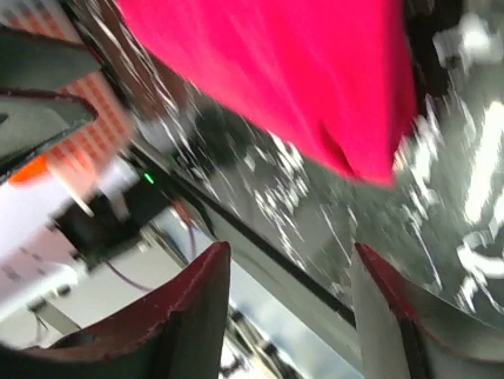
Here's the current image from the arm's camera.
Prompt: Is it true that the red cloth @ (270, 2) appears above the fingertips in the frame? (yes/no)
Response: Yes

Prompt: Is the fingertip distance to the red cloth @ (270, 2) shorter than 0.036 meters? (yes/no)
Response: No

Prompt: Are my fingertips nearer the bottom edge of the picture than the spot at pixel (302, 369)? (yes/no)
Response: No

